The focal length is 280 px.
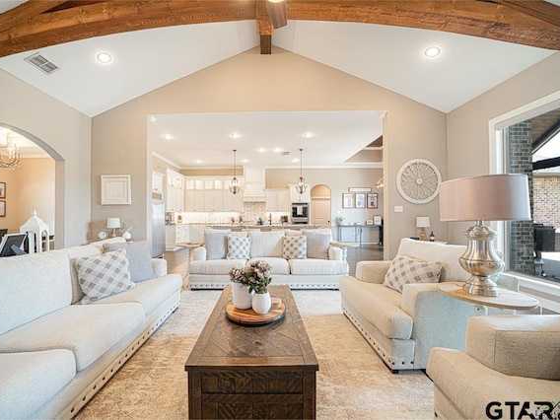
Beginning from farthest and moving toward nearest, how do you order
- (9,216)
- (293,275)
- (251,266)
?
(9,216) → (293,275) → (251,266)

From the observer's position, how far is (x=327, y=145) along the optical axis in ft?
23.4

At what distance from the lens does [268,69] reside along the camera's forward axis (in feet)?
15.7

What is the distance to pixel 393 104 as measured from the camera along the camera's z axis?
4.88m

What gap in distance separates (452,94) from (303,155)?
14.0 ft

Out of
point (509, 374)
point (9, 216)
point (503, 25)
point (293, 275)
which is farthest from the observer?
point (9, 216)

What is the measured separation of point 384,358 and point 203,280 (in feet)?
9.43

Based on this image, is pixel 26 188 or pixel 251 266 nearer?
pixel 251 266

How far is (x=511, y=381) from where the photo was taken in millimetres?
1285

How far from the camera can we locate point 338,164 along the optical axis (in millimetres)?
9754

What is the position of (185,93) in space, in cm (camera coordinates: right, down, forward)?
(-164, -202, 480)

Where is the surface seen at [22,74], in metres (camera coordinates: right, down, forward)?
(-3.31, -1.73, 3.46)

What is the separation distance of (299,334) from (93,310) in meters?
1.60

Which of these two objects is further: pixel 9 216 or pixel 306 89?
pixel 9 216

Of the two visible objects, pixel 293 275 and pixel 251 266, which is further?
pixel 293 275

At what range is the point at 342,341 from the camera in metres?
2.67

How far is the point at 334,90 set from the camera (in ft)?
15.8

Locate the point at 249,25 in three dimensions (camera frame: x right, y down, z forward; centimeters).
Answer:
(-46, -278, 422)

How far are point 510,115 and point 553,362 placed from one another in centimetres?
346

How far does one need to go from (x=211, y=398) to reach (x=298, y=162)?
8.35m

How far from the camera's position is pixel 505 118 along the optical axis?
379 cm

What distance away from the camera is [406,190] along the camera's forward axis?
16.2 feet

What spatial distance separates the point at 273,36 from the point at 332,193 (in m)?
6.21
